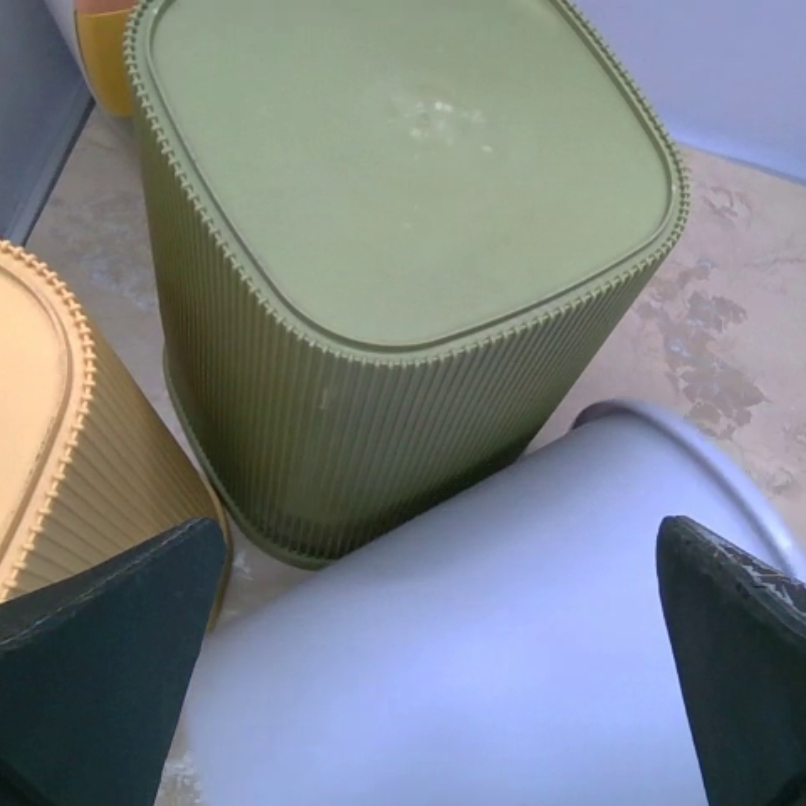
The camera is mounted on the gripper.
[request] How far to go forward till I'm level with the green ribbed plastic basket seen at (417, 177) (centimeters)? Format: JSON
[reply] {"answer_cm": 17.1}
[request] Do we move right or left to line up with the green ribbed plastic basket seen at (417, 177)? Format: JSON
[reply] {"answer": "left"}
